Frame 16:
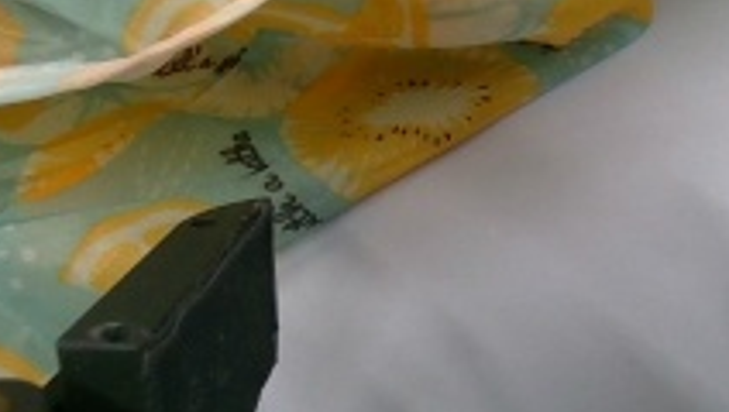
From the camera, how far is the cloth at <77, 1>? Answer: 97 millimetres
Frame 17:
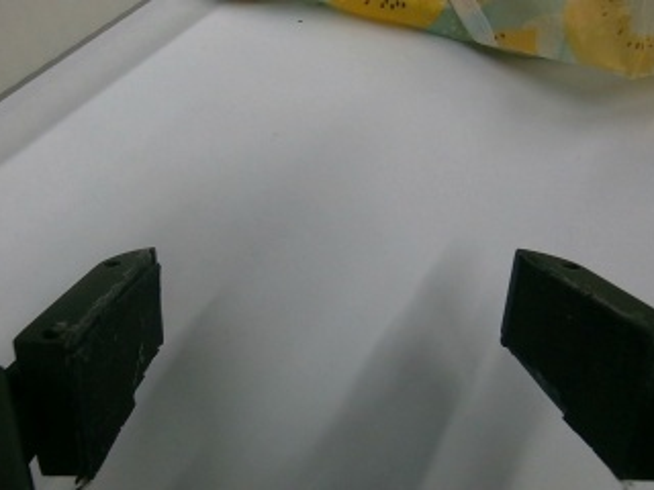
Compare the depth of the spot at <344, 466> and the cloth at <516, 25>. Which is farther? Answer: the cloth at <516, 25>
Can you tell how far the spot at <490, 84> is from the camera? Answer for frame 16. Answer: 136 millimetres
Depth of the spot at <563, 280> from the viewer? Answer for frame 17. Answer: 81 millimetres
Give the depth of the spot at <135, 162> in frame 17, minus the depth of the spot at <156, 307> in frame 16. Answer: 63 millimetres
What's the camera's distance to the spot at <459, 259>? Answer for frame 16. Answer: 128 millimetres
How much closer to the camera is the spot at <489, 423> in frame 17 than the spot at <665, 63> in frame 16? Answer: 27 millimetres
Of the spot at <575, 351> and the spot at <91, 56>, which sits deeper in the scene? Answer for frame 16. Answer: the spot at <575, 351>
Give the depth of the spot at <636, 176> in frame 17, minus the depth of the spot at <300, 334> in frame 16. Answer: 30 millimetres
